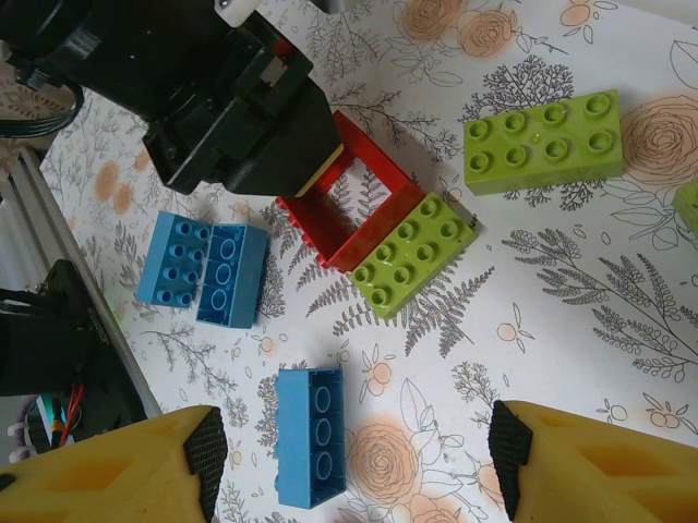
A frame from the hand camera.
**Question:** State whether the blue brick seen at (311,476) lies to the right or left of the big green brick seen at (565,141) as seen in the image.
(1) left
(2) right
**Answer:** 1

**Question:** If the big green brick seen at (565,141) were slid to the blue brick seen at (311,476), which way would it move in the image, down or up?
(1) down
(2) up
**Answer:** 1

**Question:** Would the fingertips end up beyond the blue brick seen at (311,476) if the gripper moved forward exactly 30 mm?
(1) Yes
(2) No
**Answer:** 2

